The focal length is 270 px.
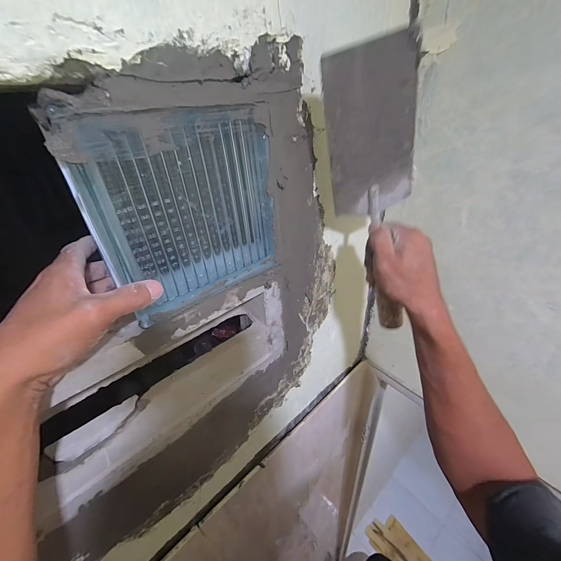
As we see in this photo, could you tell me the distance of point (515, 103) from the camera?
31.2 cm

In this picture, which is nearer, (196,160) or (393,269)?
(196,160)

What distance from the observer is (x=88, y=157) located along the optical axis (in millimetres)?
191

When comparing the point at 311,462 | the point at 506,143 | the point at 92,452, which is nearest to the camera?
the point at 92,452

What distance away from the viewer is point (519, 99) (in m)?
0.308

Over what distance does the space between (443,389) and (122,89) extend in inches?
16.73

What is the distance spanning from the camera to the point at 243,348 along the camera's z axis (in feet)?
1.289

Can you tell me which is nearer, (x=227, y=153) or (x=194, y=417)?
(x=227, y=153)

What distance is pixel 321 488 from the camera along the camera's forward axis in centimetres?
87.1

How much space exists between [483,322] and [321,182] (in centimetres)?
35.3

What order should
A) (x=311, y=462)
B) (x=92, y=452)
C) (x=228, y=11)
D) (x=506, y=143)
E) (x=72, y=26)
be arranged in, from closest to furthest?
1. (x=72, y=26)
2. (x=228, y=11)
3. (x=92, y=452)
4. (x=506, y=143)
5. (x=311, y=462)

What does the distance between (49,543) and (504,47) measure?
29.63 inches

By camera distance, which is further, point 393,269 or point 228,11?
point 393,269

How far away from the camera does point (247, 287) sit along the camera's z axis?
0.338m

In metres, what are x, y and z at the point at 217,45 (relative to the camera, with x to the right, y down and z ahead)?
(-0.052, -0.192, 0.217)

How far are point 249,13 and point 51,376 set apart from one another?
0.330 meters

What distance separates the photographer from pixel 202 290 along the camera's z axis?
0.974 ft

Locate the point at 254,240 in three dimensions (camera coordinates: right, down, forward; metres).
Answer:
(-0.032, -0.049, 0.323)

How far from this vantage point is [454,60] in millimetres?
338

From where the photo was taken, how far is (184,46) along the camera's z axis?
0.203 metres

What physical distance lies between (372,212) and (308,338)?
251mm

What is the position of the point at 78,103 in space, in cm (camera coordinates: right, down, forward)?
(-13.4, -11.8, 17.7)

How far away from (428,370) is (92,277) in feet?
1.324
